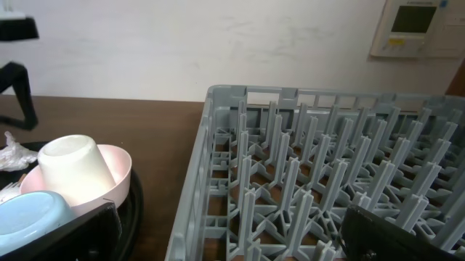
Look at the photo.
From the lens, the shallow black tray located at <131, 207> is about 0.292 meters away.
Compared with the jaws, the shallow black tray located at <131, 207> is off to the left.
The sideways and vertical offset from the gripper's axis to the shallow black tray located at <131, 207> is 0.123 meters to the left and 0.139 meters down.
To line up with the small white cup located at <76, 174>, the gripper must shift left.
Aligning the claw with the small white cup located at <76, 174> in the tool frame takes 0.174 meters to the left and 0.084 meters down.
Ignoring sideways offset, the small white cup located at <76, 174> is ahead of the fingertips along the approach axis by 0.145 meters.
